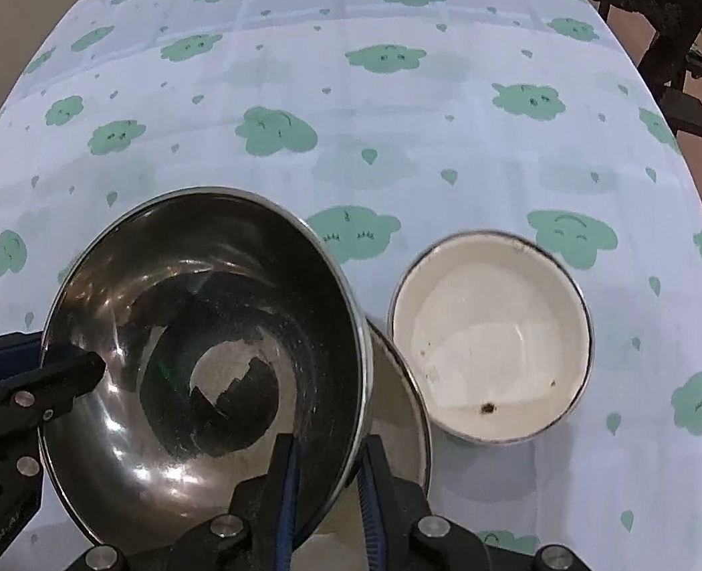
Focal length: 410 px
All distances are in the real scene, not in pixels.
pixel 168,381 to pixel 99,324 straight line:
37mm.
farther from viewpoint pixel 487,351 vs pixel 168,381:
Pixel 487,351.
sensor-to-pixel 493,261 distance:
218mm.
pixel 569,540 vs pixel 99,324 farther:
Pixel 569,540.
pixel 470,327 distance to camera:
234mm.
